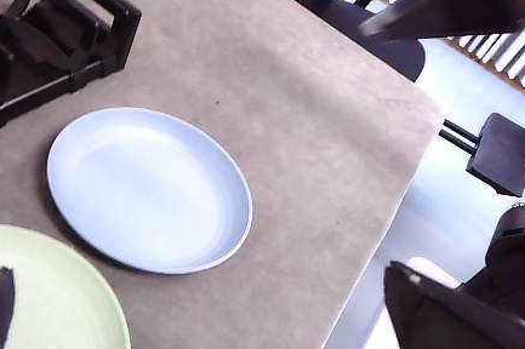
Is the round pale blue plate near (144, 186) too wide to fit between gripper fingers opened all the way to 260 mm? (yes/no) no
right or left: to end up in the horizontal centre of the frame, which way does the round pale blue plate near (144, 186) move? right
